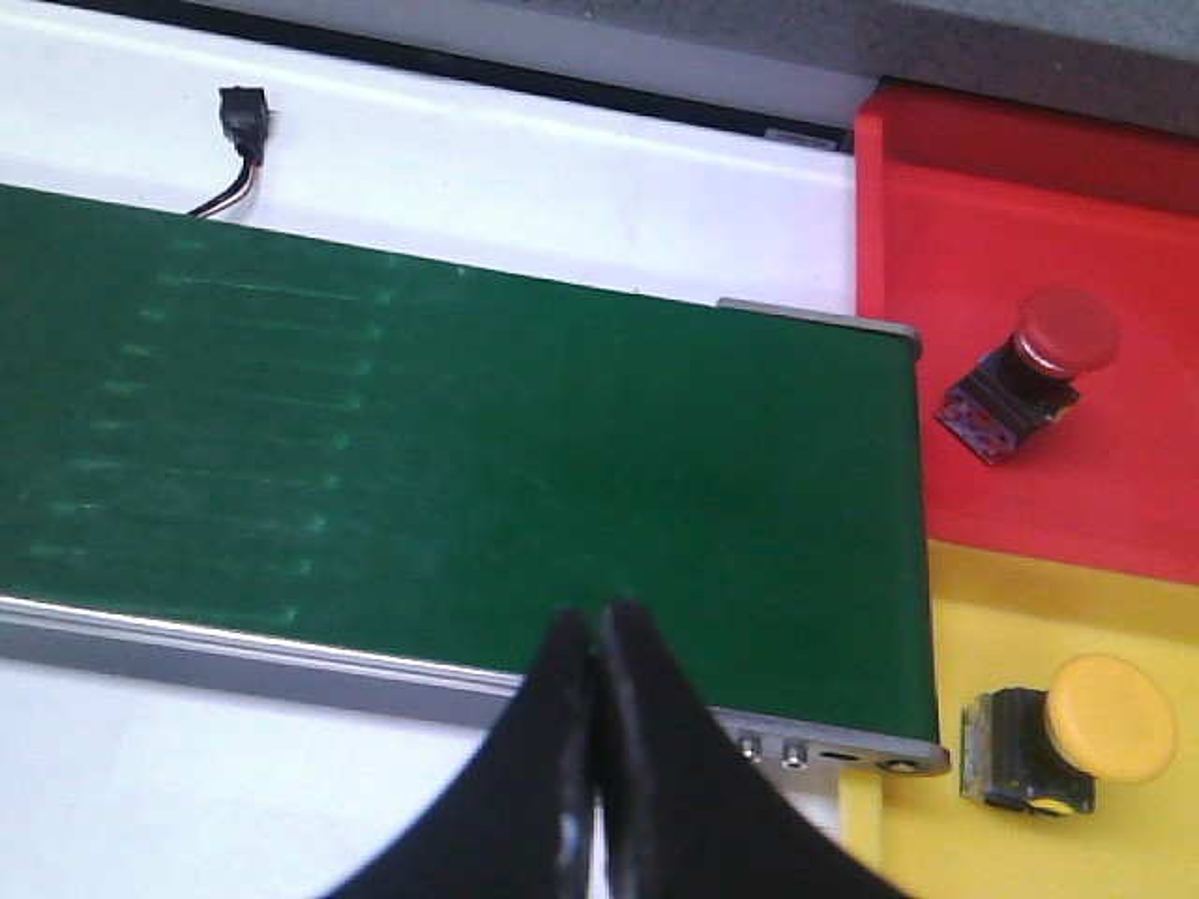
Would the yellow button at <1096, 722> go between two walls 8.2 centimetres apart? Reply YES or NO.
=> YES
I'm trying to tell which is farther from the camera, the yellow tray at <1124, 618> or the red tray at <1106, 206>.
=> Of the yellow tray at <1124, 618> and the red tray at <1106, 206>, the more distant from the viewpoint is the red tray.
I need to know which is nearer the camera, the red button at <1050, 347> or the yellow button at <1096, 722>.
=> In the comparison between the red button at <1050, 347> and the yellow button at <1096, 722>, the closer to the camera is the yellow button.
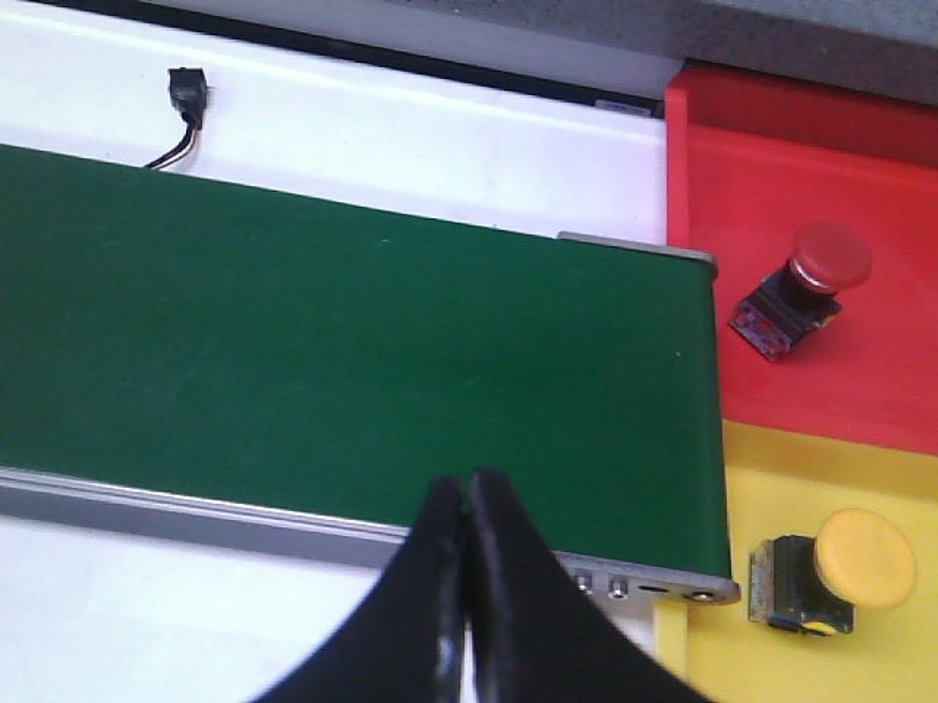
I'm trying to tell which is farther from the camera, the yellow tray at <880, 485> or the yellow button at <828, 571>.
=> Of the yellow tray at <880, 485> and the yellow button at <828, 571>, the more distant from the viewpoint is the yellow tray.
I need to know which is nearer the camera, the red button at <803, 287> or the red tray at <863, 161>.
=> In the comparison between the red button at <803, 287> and the red tray at <863, 161>, the closer to the camera is the red button.
